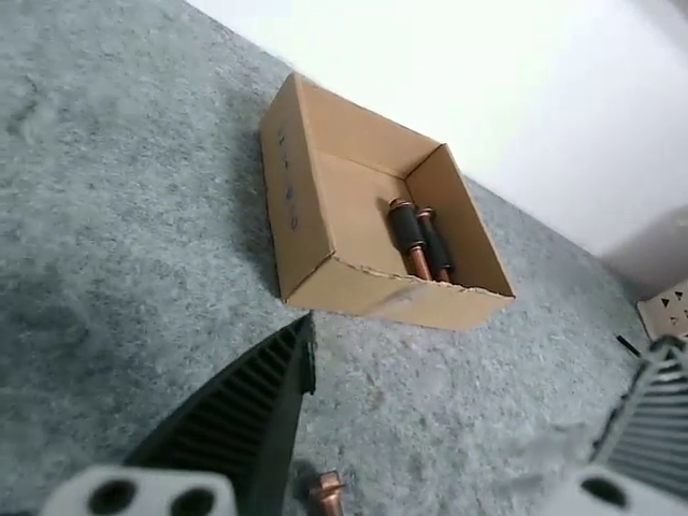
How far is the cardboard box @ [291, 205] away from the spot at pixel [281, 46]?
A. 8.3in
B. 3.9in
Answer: A
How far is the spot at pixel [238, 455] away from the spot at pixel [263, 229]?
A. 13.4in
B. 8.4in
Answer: B
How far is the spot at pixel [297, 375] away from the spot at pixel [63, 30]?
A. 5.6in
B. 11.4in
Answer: B
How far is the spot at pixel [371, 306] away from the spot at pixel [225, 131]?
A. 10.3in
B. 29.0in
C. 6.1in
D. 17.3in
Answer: C
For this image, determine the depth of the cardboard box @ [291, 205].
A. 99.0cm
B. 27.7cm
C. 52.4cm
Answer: B
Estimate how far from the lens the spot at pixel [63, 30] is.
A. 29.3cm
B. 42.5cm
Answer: A
